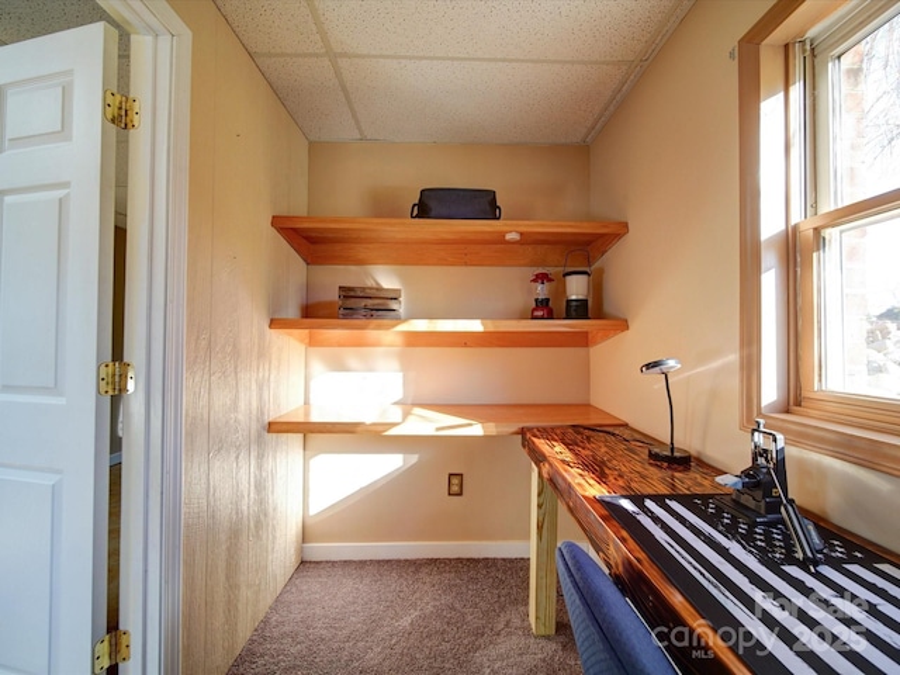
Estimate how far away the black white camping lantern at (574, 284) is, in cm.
184.1
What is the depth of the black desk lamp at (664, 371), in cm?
114.8
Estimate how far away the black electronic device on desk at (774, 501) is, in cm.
80.3
